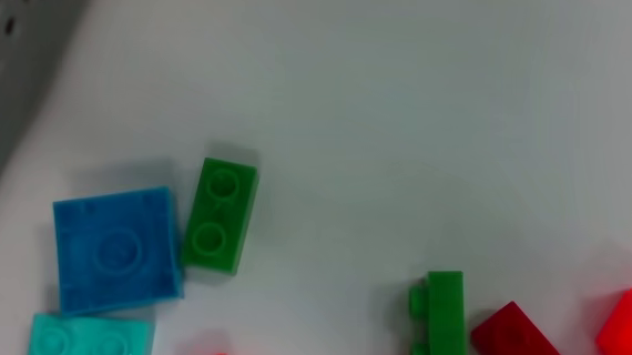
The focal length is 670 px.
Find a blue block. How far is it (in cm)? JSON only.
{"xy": [118, 240], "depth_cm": 18.9}
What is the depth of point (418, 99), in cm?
20.7
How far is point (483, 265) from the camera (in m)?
0.198
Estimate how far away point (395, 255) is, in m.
0.198
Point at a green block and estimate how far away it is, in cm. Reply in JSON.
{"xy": [218, 221], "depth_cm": 19.1}
